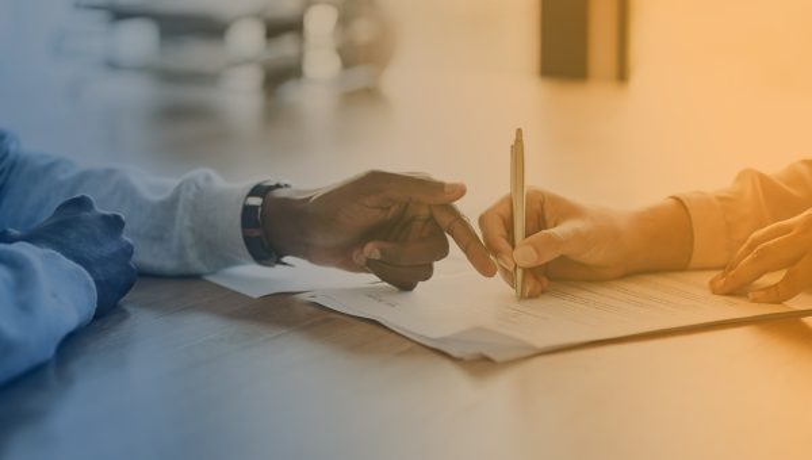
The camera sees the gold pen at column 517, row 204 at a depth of 1.35 meters.
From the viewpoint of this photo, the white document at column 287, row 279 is 1.49 meters away.
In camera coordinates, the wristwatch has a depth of 1.49 meters.
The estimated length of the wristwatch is 0.07 meters.
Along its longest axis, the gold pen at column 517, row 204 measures 0.13 meters.
